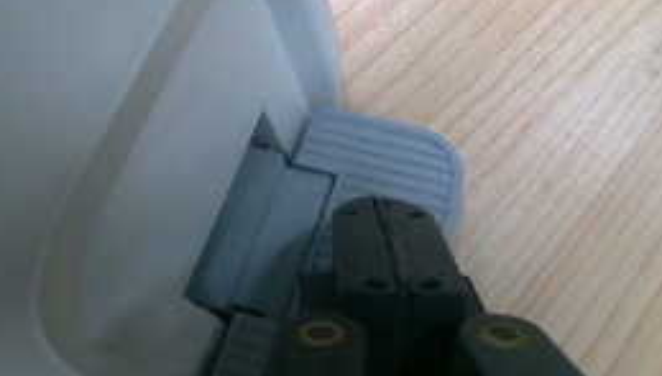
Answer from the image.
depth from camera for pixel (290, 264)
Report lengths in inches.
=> Roughly 4.0 in.
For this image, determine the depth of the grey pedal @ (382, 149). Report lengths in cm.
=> About 11.0 cm.
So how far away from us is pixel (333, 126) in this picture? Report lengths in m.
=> I'd estimate 0.114 m.
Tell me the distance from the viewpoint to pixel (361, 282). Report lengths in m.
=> About 0.077 m from the camera.
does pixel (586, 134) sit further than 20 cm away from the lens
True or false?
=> False
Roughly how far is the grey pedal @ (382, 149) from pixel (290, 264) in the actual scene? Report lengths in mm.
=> Approximately 29 mm.
